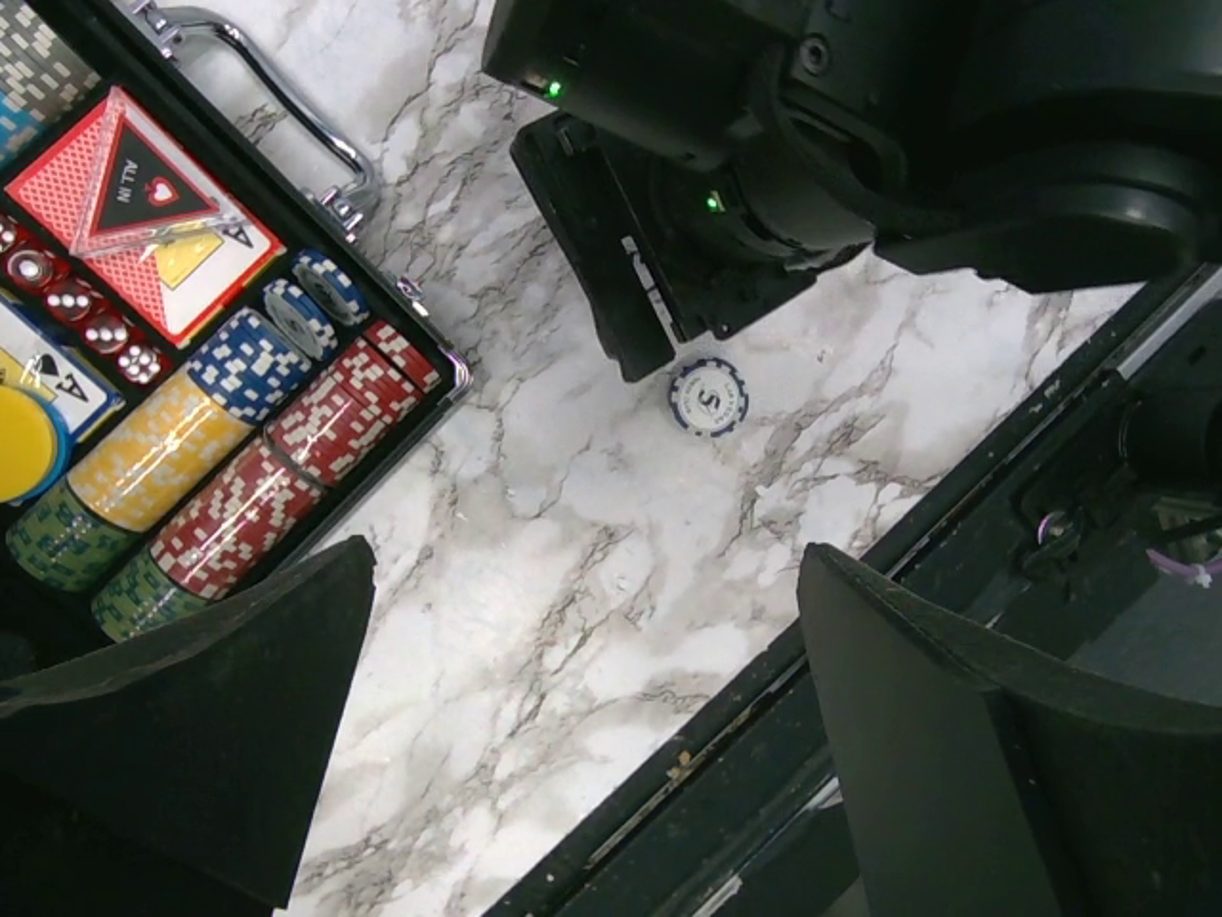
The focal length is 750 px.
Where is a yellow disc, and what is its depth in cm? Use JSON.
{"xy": [27, 430], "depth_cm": 31.2}
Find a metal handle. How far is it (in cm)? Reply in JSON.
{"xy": [354, 211], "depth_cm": 34.2}
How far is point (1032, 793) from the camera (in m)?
0.065
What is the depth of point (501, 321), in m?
0.386
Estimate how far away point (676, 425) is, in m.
0.411
